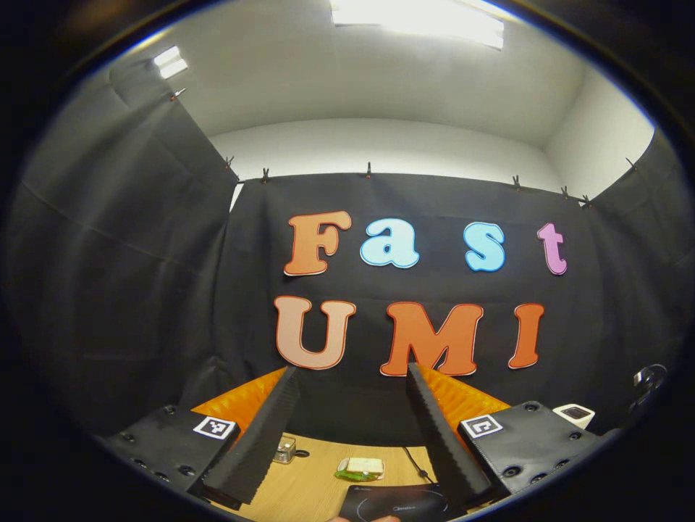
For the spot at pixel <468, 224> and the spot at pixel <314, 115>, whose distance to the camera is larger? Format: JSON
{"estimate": "spot at pixel <314, 115>"}
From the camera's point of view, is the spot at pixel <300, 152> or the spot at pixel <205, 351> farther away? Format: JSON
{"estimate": "spot at pixel <300, 152>"}
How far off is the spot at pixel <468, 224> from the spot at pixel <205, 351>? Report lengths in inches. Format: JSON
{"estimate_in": 45.9}
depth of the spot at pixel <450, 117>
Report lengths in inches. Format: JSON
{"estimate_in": 65.6}
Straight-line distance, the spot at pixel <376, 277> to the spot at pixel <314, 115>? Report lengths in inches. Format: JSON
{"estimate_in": 87.4}
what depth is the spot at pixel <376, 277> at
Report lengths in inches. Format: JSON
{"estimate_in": 30.5}
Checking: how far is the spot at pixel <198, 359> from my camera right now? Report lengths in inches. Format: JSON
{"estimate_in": 25.8}
